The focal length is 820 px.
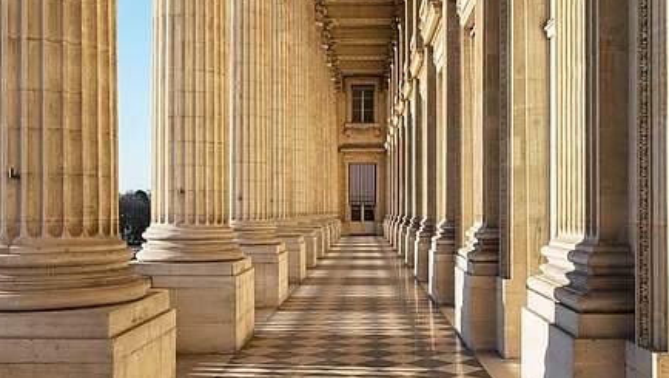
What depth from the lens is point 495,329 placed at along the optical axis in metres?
9.52

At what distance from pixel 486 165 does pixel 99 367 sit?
591cm

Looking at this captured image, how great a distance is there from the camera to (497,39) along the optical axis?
961cm

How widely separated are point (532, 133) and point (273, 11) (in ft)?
35.0

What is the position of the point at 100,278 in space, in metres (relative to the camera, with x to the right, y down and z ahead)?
(-1.54, 0.59, 5.46)

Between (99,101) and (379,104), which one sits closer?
(99,101)

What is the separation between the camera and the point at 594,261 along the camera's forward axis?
5.06m

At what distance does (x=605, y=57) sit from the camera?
5.10 metres

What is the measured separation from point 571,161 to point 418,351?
15.4 ft

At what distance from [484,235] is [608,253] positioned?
464 centimetres

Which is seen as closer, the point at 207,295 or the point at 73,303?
the point at 73,303

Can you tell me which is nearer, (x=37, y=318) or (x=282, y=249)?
(x=37, y=318)

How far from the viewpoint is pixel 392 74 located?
128 feet

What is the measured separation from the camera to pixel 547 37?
8.55 metres

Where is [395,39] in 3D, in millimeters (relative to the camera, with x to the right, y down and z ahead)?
(2742, -6725, 36632)

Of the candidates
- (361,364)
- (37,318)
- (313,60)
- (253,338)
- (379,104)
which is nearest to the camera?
(37,318)

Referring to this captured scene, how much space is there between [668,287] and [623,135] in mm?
1146

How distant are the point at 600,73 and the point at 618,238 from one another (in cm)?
105

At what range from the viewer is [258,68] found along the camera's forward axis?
14056 millimetres

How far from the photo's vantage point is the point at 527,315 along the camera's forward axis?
6315 millimetres

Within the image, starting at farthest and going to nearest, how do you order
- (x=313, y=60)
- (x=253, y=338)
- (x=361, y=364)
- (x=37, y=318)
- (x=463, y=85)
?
(x=313, y=60)
(x=463, y=85)
(x=253, y=338)
(x=361, y=364)
(x=37, y=318)

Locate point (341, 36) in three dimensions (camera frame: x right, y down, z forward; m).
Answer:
(0.36, -7.79, 41.64)

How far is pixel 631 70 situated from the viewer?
16.4 feet
